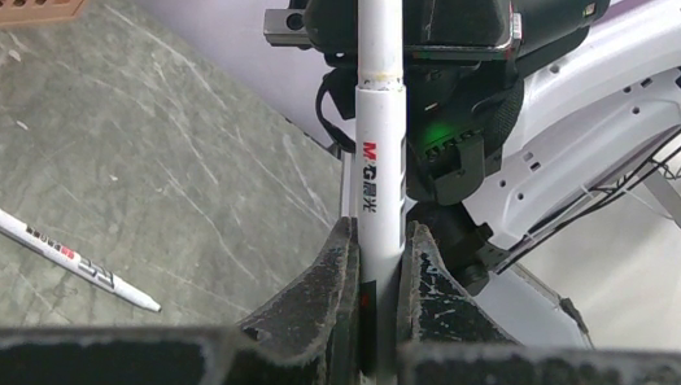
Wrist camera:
Which is closer to where the photo was taken from, the surface at <470, 171> or the surface at <679, 92>?
It's the surface at <470, 171>.
Which of these is closer to the viewer: the surface at <476, 108> or the surface at <156, 33>?
The surface at <476, 108>.
Who is nearer to the camera, the surface at <292, 141> or the surface at <308, 39>?
The surface at <308, 39>.
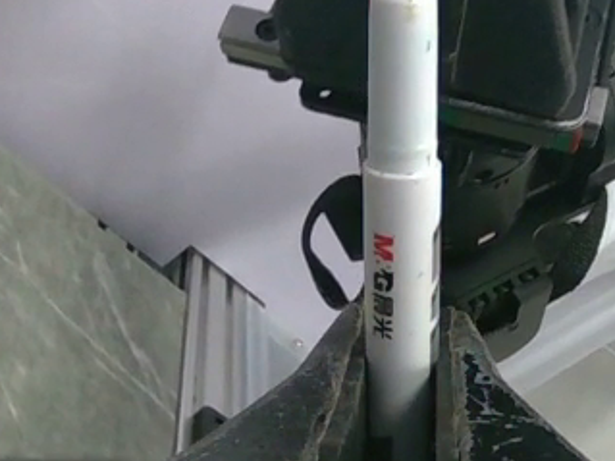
Which of these is closer to the viewer: the surface at <554, 43> or the surface at <93, 317>?
The surface at <554, 43>.
Who is nearer to the camera, the surface at <184, 110> or the surface at <26, 321>?
The surface at <26, 321>.
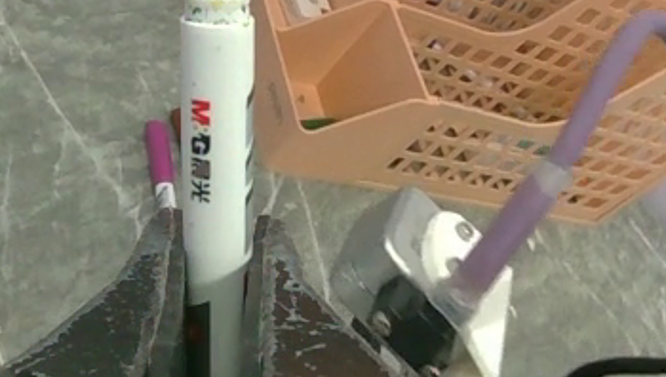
Which of these is closer to the viewer: the surface at <649, 351> or the surface at <137, 372>?
The surface at <137, 372>.
Who is nearer to the camera, the surface at <383, 25> or the surface at <196, 334>?
The surface at <196, 334>.
